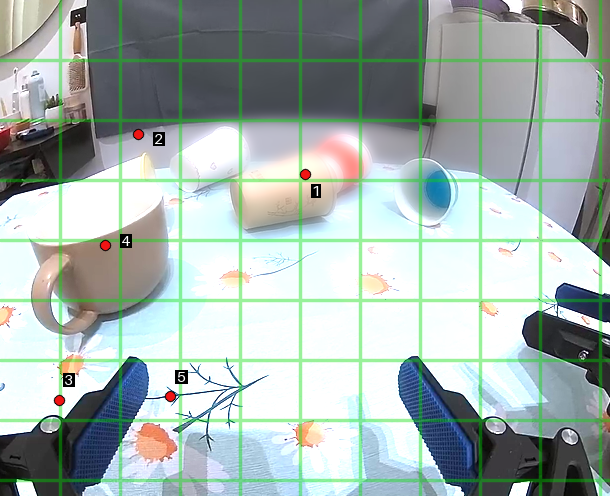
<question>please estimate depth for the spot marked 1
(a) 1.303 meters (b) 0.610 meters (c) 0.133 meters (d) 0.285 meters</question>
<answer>(d) 0.285 meters</answer>
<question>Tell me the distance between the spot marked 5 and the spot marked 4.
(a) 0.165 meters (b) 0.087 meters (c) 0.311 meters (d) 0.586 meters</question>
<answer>(b) 0.087 meters</answer>
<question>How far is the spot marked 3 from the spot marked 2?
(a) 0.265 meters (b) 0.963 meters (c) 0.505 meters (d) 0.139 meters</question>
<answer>(b) 0.963 meters</answer>
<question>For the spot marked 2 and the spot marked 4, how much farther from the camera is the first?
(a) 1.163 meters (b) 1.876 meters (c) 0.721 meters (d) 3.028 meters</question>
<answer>(c) 0.721 meters</answer>
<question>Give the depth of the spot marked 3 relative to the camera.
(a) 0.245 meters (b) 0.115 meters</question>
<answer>(b) 0.115 meters</answer>
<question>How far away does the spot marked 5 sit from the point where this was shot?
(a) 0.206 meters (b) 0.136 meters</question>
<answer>(b) 0.136 meters</answer>
